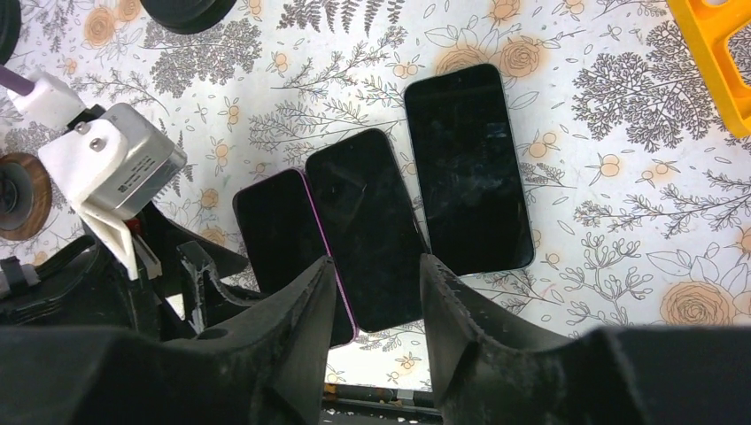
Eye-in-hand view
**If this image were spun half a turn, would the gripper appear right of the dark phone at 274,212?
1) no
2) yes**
1)

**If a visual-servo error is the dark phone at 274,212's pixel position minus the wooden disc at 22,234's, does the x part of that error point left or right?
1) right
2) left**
1)

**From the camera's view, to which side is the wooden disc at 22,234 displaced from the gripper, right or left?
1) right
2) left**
2)

